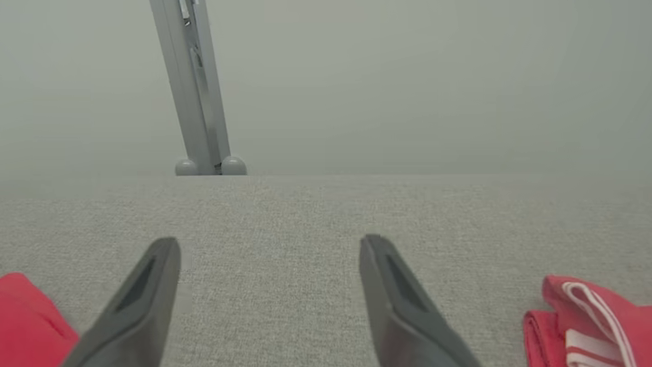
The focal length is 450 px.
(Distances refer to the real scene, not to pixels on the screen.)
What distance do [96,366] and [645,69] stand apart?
70.3cm

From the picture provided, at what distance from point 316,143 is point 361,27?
0.601ft

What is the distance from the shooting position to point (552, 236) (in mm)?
325

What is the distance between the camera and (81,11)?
1.918ft

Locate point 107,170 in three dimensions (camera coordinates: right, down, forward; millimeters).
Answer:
(-377, -21, 730)

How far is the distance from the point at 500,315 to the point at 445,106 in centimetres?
43.1

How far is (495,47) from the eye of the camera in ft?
1.96

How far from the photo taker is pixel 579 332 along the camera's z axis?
0.23m

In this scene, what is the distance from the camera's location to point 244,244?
1.009ft

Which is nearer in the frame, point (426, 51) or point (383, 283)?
point (383, 283)

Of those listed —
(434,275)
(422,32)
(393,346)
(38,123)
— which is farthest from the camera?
(38,123)

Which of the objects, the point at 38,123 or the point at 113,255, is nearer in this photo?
the point at 113,255

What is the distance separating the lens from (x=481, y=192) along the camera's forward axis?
0.38m

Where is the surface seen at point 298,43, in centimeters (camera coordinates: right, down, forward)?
(-3.9, -19.1, 60.8)

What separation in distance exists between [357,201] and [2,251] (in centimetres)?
27.1

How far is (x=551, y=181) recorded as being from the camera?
0.40 m

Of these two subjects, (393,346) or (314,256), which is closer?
(393,346)

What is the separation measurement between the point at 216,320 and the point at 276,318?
33 millimetres

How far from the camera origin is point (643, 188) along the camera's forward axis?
390mm

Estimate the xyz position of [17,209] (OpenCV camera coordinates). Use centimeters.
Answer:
(-26.9, 2.4, 35.8)

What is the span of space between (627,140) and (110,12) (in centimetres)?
72.5

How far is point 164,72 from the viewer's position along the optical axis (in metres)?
0.63

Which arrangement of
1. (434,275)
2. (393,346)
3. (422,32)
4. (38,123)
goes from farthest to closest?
(38,123)
(422,32)
(434,275)
(393,346)
